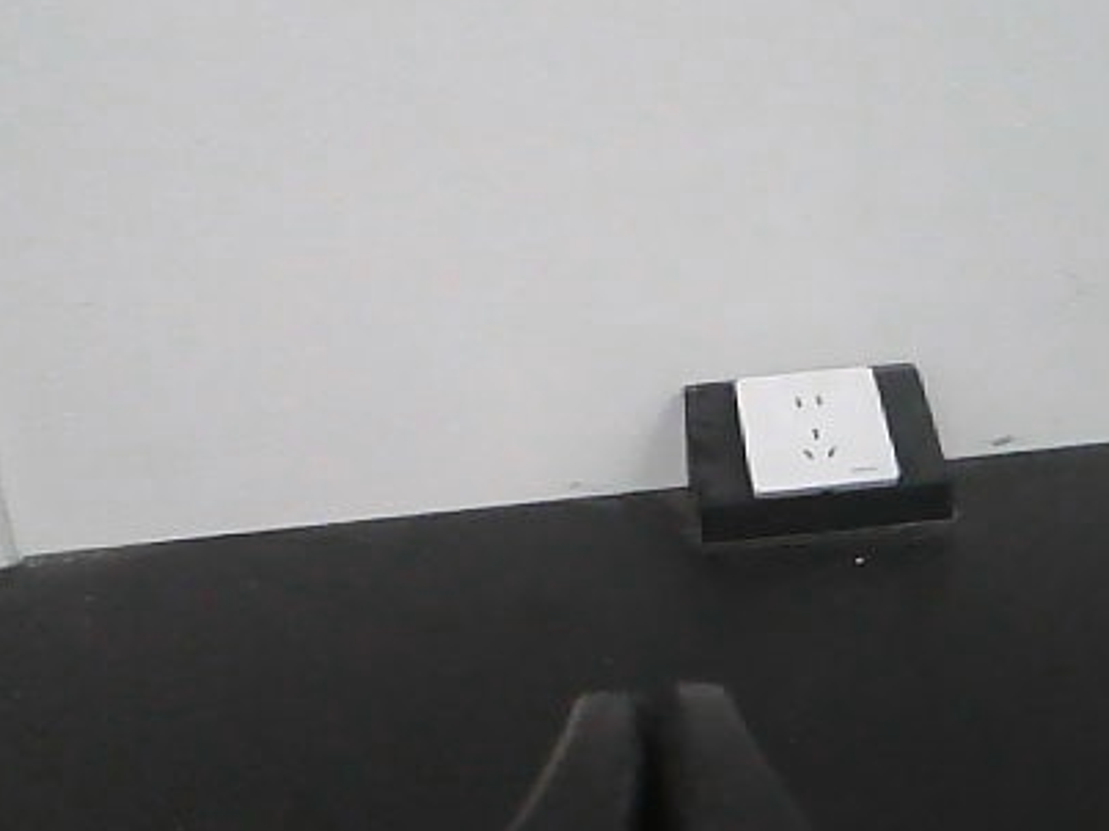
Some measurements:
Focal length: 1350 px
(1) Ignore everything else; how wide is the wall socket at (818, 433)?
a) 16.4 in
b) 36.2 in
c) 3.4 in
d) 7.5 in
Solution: c
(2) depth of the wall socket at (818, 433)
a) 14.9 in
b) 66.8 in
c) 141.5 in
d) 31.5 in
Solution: d
